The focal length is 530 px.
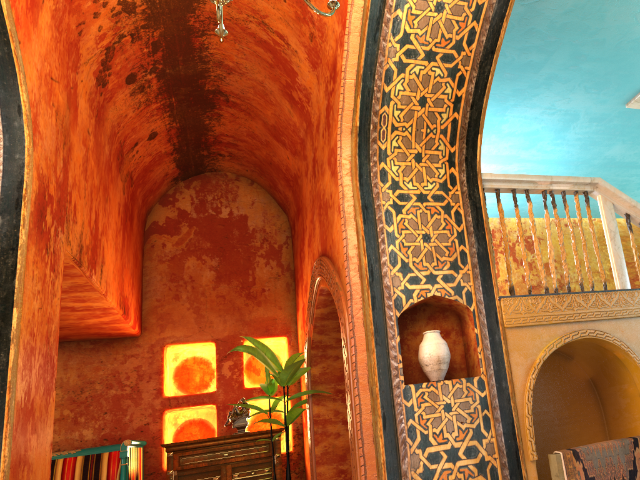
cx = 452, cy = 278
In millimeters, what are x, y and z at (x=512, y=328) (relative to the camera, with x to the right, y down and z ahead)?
(527, 409, 4332)

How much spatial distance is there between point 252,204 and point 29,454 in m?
5.55

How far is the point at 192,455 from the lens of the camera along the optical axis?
656 centimetres

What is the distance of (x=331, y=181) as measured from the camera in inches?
196

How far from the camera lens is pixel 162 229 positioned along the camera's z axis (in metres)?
7.74

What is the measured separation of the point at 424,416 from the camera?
152 inches

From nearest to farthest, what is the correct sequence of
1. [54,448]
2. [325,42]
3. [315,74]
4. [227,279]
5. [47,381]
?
1. [47,381]
2. [325,42]
3. [315,74]
4. [54,448]
5. [227,279]

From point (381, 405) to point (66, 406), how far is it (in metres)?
5.33

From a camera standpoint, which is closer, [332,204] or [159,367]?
[332,204]

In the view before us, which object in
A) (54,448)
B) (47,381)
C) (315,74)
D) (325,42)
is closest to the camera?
(47,381)

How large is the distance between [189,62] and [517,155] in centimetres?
418

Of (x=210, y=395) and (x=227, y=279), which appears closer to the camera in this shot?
(x=210, y=395)

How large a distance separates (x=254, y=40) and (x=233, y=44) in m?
0.28

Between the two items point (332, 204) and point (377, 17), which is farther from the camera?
point (332, 204)

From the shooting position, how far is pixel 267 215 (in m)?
8.34

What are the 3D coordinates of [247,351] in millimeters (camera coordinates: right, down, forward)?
(-2381, 874, 6340)

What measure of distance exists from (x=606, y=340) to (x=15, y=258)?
4.29m

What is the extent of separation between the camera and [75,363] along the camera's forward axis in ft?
22.7

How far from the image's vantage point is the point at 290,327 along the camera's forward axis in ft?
26.2

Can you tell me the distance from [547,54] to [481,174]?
1.66 meters

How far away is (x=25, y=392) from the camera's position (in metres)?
3.21

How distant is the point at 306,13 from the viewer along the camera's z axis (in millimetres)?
4765

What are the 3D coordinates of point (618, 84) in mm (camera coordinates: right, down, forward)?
(1890, -2200, 6034)
